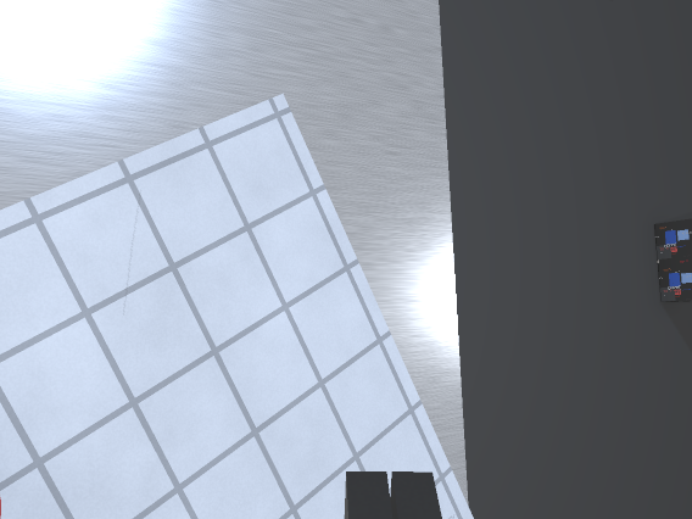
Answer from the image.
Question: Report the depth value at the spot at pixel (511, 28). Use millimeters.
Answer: 1573 millimeters

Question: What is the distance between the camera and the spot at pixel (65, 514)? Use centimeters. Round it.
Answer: 22 centimeters

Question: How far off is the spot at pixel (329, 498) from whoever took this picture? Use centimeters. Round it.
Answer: 28 centimeters

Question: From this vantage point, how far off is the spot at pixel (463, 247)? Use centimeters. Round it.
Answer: 142 centimeters

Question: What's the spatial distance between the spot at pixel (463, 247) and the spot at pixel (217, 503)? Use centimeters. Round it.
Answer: 120 centimeters

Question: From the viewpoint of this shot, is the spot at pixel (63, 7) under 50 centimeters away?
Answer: yep

